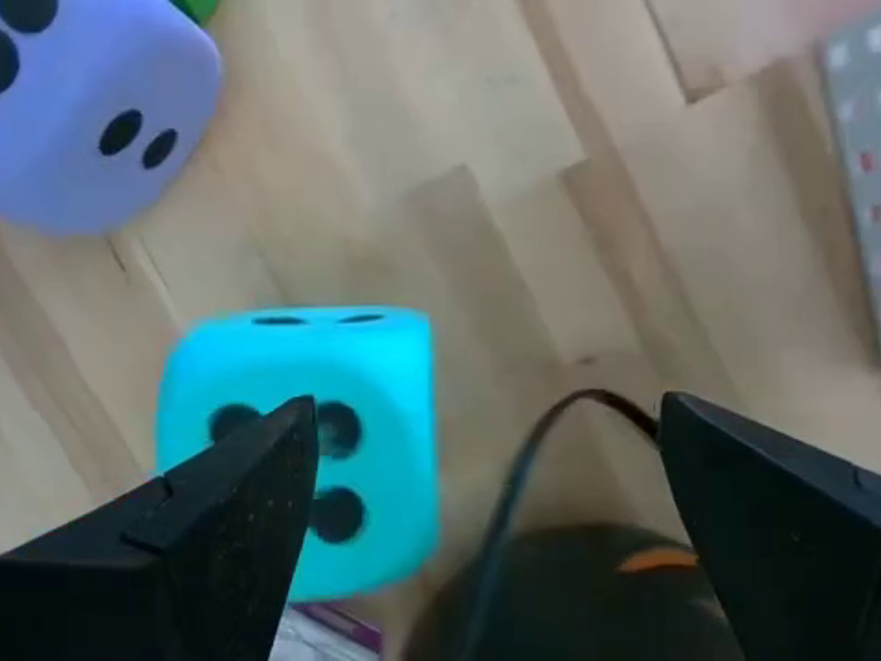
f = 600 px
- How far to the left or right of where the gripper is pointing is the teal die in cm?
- Left by 4.0 centimetres.
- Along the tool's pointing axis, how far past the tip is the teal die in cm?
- 5.9 centimetres.
